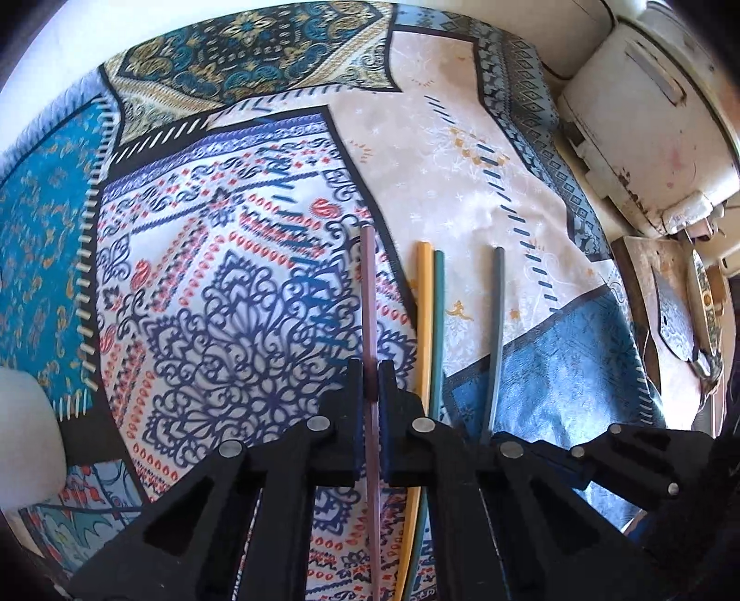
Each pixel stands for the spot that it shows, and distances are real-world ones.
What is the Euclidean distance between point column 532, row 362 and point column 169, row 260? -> 21.3 centimetres
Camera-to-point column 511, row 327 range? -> 15.4 centimetres
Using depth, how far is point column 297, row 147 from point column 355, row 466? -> 16.9 centimetres
